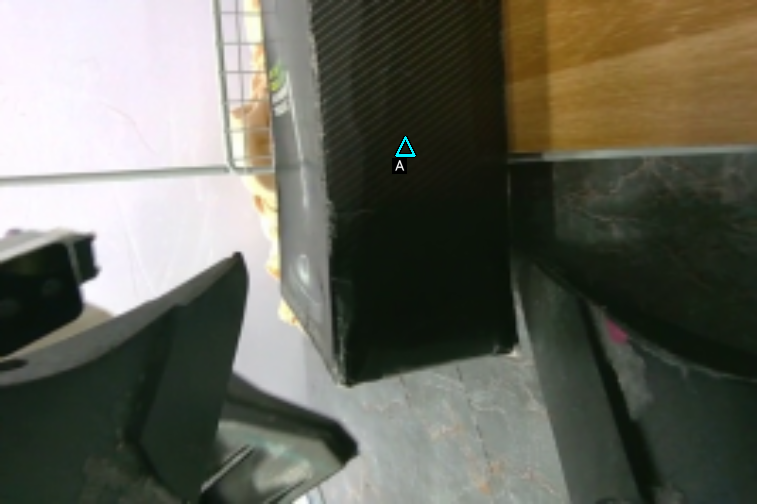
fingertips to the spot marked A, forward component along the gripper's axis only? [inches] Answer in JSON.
{"estimate_in": 0.2}
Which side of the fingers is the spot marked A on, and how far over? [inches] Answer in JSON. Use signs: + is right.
{"right_in": 0.2}
